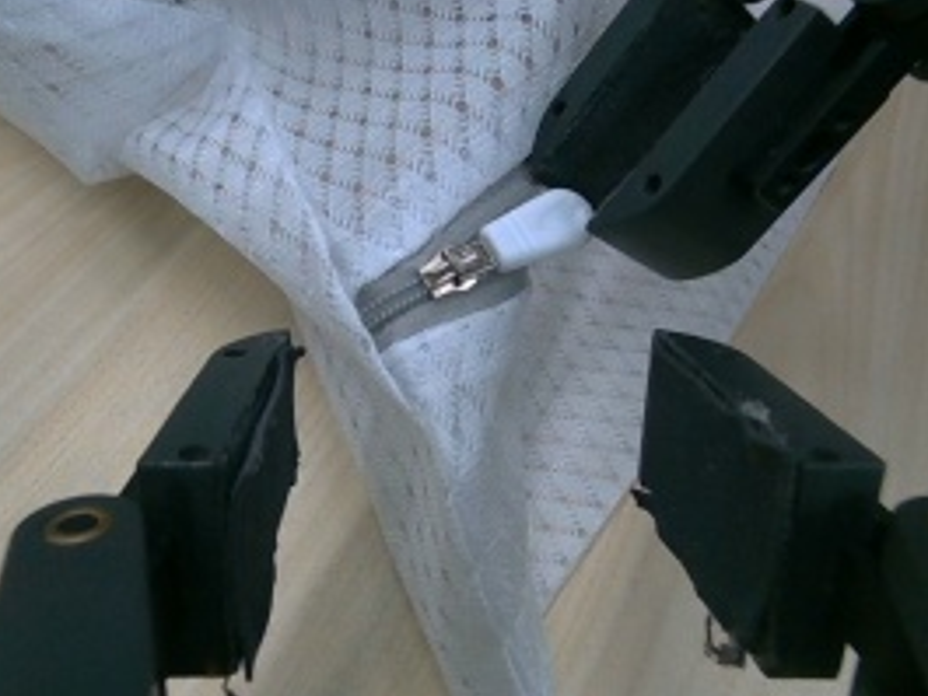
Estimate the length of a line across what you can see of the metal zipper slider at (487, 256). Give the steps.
True span ~ 2.9 cm
Endpoints: (428, 286), (588, 206)
Span in the image = sqrt((588 - 428)**2 + (286 - 206)**2) = 179 px
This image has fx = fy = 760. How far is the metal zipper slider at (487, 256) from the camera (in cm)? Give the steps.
Distance = focal length * true span / span in the image = 760 * 2.9 / 179 = 12.3 cm
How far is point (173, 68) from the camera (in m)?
0.154
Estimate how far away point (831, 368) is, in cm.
18.0
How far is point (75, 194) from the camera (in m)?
0.179
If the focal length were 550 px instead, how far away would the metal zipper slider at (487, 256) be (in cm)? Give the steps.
Distance = focal length * true span / span in the image = 550 * 2.9 / 179 = 8.9 cm
